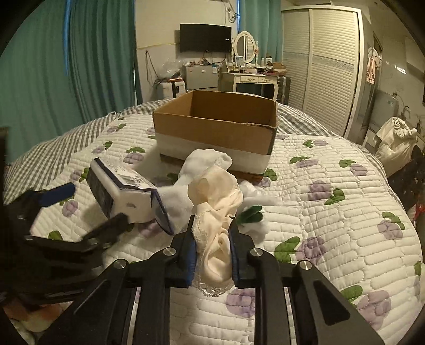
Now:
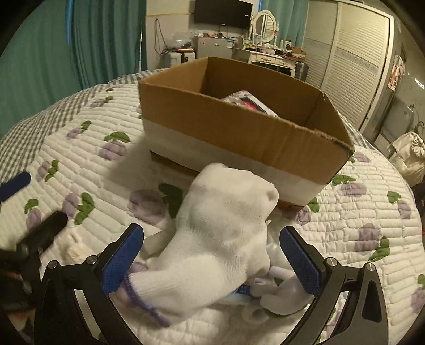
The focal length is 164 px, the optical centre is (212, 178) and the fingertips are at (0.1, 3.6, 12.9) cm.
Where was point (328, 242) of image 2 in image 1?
[284, 195]
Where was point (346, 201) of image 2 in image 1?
[299, 171]
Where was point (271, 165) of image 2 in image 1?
[229, 147]
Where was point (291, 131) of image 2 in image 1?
[233, 126]
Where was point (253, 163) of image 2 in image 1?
[220, 148]
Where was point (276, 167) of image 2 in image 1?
[232, 148]
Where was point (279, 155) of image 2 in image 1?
[232, 140]
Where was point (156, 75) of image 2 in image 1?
[162, 107]
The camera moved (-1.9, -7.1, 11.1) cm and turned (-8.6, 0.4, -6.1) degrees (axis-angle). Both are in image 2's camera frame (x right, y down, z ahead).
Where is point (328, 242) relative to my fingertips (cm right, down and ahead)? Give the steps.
In image 1: (284, 195)
Lens distortion: too large to triangulate
Estimated depth ≈ 14.4 cm
Right of the camera ≈ 13.5 cm
Down from the camera ≈ 7.5 cm
Offset = (right, down, depth) − fingertips = (13.5, 7.5, 14.4) − (0.1, 3.6, 12.9) = (13.4, 3.9, 1.5) cm
Between the fingers? no
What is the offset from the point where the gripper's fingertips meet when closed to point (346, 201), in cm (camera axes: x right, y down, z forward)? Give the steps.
In image 1: (299, 171)
Lens distortion: too large to triangulate
Estimated depth ≈ 17.2 cm
Right of the camera ≈ 19.0 cm
Down from the camera ≈ 3.3 cm
Offset = (right, down, depth) − fingertips = (19.0, 3.3, 17.2) − (0.1, 3.6, 12.9) = (18.9, -0.3, 4.3) cm
Between the fingers? no
